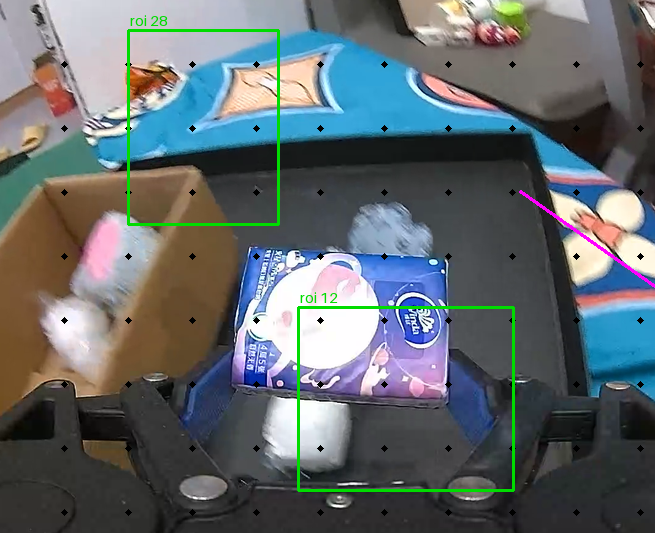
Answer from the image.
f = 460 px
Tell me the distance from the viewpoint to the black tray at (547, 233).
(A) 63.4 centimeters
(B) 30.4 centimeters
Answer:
(B)
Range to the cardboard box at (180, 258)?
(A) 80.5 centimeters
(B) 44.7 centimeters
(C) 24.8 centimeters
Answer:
(C)
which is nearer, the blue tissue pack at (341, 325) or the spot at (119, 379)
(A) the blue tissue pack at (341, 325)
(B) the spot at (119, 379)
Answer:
(A)
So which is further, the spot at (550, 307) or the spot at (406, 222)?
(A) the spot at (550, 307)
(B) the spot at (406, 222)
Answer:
(B)
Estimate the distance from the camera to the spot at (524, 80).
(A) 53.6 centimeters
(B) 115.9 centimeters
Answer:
(A)
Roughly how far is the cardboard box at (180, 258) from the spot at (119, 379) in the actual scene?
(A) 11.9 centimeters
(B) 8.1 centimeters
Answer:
(B)
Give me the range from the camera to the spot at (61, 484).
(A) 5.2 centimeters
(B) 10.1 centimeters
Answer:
(A)
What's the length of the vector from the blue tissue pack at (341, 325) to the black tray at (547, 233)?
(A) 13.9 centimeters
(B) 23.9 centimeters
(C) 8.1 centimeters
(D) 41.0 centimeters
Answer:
(B)
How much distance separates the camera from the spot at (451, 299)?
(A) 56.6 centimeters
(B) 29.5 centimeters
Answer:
(B)
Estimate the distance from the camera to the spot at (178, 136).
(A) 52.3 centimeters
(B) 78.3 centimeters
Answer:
(A)
